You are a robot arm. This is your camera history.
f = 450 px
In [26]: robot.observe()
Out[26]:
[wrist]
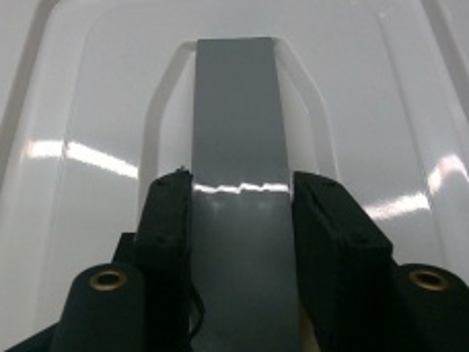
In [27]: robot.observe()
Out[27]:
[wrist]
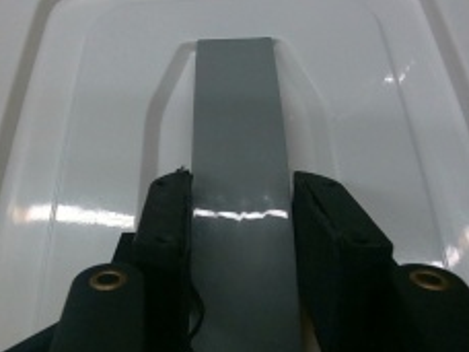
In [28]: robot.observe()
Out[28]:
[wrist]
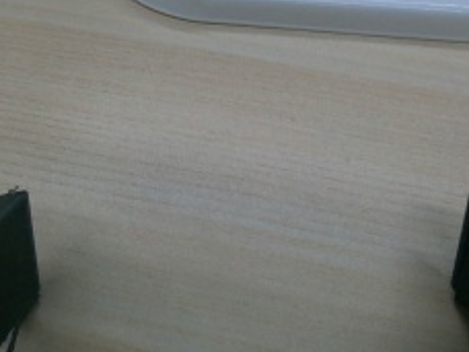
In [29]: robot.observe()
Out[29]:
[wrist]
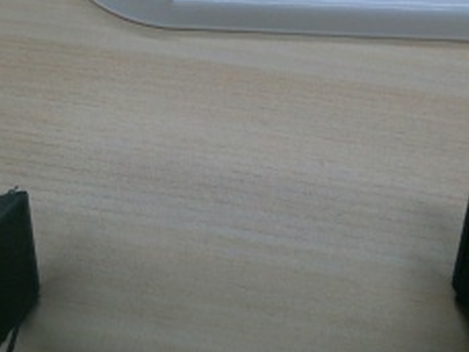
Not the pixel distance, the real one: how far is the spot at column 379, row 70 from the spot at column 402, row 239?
5.0 centimetres.
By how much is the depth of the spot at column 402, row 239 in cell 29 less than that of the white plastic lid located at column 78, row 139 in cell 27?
5.5 centimetres.
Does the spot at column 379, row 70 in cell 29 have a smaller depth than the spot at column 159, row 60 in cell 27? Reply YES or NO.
YES.
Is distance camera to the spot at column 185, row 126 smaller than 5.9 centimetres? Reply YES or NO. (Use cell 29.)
NO.
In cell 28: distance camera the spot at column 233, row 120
11.9 centimetres.
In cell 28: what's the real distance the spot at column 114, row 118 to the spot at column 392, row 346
8.5 centimetres.
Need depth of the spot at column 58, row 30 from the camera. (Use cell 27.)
18.2 centimetres.
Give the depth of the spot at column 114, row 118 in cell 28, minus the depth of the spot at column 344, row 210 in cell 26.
3.0 centimetres.
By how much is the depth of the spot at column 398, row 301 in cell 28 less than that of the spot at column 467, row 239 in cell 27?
3.0 centimetres.
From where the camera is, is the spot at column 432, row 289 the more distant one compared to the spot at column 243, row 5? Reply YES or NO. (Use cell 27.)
NO.
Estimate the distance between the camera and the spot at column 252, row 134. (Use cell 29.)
11.7 centimetres.
